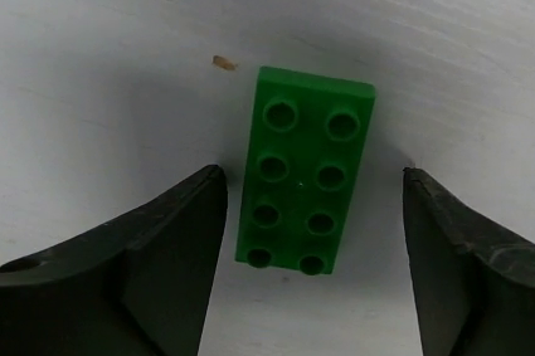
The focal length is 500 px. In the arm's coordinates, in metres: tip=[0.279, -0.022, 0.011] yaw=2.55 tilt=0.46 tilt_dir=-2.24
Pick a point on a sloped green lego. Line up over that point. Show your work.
Sloped green lego: at (310, 118)
Where the gripper would land: (312, 178)
Gap right in the picture ≈ 0.000 m
Gap up in the picture ≈ 0.024 m
Picture right, in the arm's axes = (cos(yaw), sin(yaw)) = (cos(2.55), sin(2.55)) = (-0.830, 0.558)
Picture up, in the arm's axes = (-sin(yaw), cos(yaw)) = (-0.558, -0.830)
Move = gap right * picture right + gap up * picture up = 0.000 * (-0.830, 0.558) + 0.024 * (-0.558, -0.830) = (-0.013, -0.020) m
Target = tip + move = (0.279, -0.022) + (-0.013, -0.020) = (0.266, -0.042) m
Distance to move = sqrt((-0.013)^2 + (-0.020)^2) = 0.024 m
Lined up already (within 0.02 m)? 0.024 >= 0.02, so no
